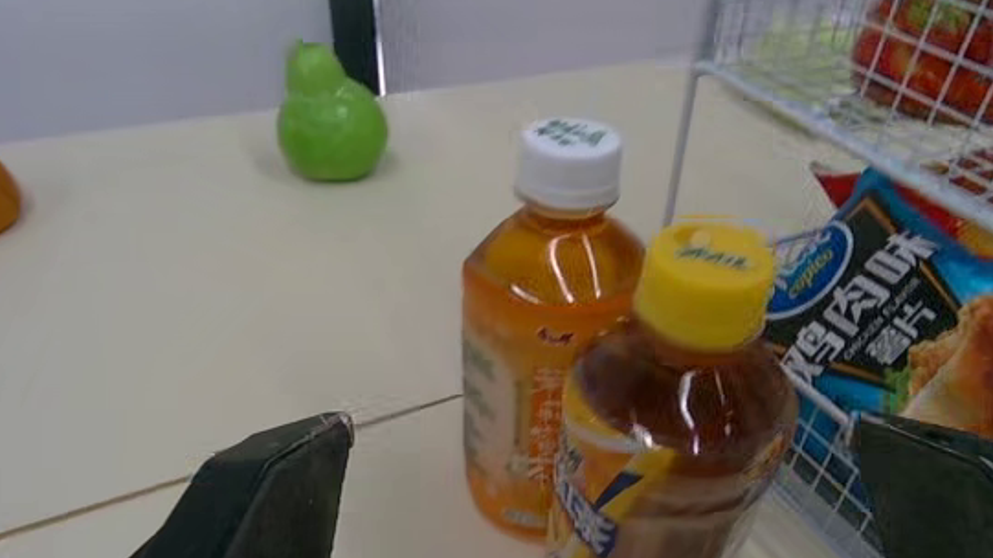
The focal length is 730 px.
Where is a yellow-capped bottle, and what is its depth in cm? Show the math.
Location: (667, 457)
Endpoints: (562, 405), (767, 486)
Apparent span = √((767 − 562)² + (486 − 405)²) = 220 px
True span ≈ 5.7 cm
Depth = focal length × true span ÷ apparent span = 730 × 5.7 ÷ 220 = 18.9 cm
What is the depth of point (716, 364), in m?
0.173
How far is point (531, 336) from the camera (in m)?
0.220
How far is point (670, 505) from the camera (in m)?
0.183
